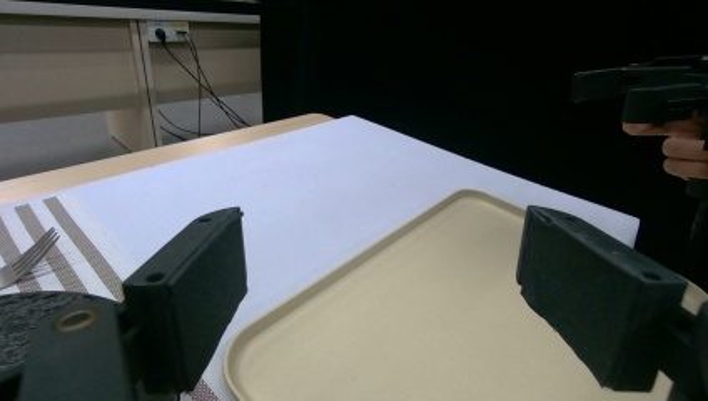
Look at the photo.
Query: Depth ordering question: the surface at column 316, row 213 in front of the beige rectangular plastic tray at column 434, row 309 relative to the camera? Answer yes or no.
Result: No.
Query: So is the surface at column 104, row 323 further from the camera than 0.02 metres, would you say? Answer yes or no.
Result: Yes.
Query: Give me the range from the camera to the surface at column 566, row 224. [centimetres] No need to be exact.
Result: 9 centimetres.
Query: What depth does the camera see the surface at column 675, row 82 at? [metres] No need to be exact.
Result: 0.29 metres.
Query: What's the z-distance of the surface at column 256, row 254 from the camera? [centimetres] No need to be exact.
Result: 35 centimetres.
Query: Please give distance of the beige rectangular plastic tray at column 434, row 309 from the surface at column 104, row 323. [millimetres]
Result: 282 millimetres.
